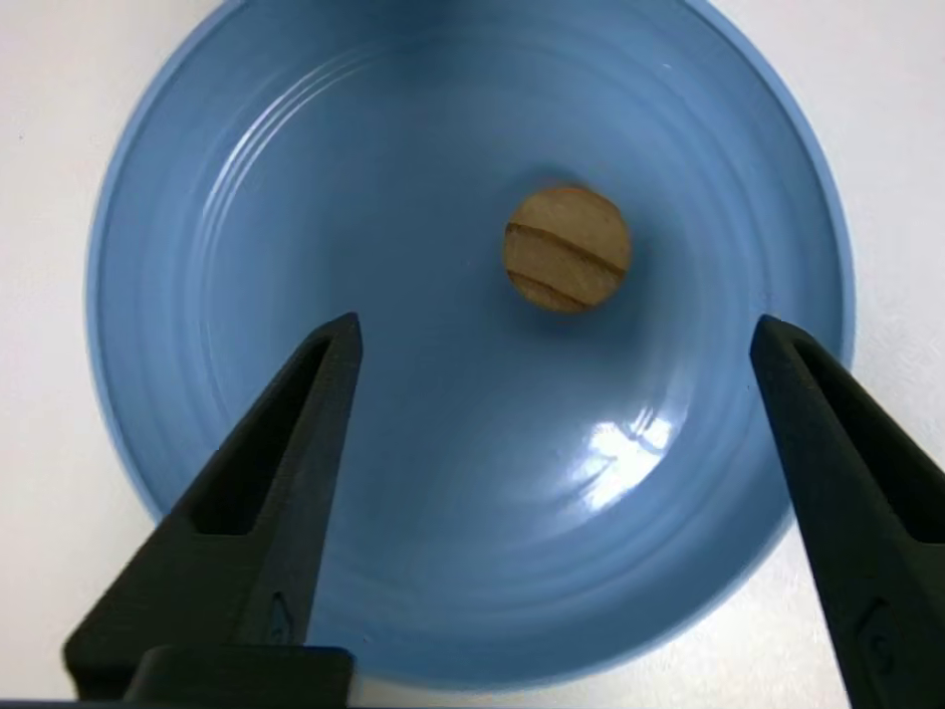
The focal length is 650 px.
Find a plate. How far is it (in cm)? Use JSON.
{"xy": [560, 508], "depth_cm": 19.4}
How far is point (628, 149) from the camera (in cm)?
17.6
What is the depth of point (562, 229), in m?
0.16
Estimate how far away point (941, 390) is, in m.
0.18
